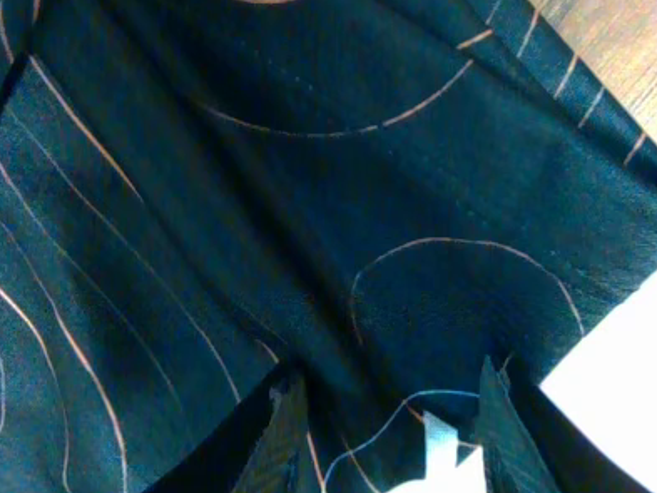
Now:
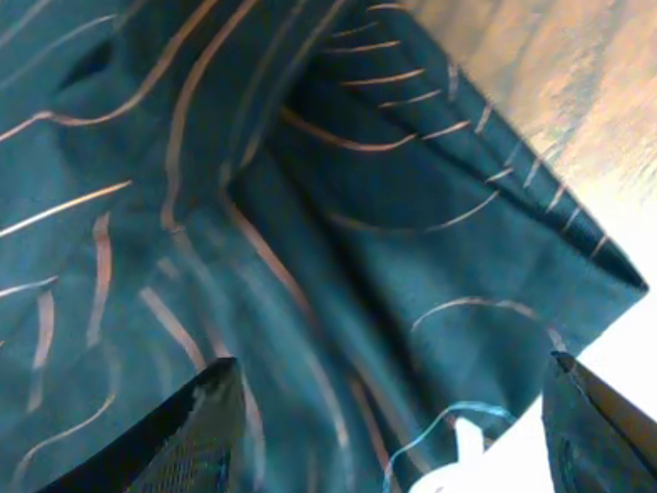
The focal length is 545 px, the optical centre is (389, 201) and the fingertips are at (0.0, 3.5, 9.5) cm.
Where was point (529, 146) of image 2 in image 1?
out of view
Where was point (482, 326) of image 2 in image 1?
[456, 276]
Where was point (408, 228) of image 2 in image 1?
[333, 130]
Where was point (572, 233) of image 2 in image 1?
[593, 129]
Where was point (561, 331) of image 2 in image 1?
[577, 283]
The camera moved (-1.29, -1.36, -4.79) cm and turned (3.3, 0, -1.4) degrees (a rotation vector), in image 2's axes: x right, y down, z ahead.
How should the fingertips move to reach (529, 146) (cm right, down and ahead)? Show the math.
Same point in image 1: out of view, so can't triangulate
Depth ≈ 13.3 cm
Right of the camera = (x - centre x) × depth / focal length = (529 - 389) × 13.3 / 545 = 3.4 cm
Down from the camera = (y - centre y) × depth / focal length = (146 - 201) × 13.3 / 545 = -1.3 cm
From the fingertips = (right, down, depth) - fingertips = (3.4, -1.3, 13.3) - (0.0, 3.5, 9.5) = (3.4, -4.8, 3.8) cm
Between the fingers? no
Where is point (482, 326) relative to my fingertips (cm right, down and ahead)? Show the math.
Same point in image 1: (456, 276)
Lens distortion: small
Without the rotation = (456, 276) rotated by (-3.3, 0, 1.4) degrees = (454, 310)
Disparity in x = 454 - 482 = -28 px
Pixels from centre = 454 - 389 = 65 px
Depth = (focal length × move right - pixels from centre × move ahead) / disparity = (545 × (-1.29) - 65 × (-4.79)) / (-28) = (-703.05 - (-311.35)) / (-28) = -391.7 / (-28) = 14.0 cm
Right of the camera = (x - centre x) × depth / focal length = (482 - 389) × 14.0 / 545 = 2.4 cm
Down from the camera = (y - centre y) × depth / focal length = (326 - 201) × 14.0 / 545 = 3.2 cm
From the fingertips = (right, down, depth) - fingertips = (2.4, 3.2, 14.0) - (0.0, 3.5, 9.5) = (2.4, -0.3, 4.5) cm
Between the fingers? no
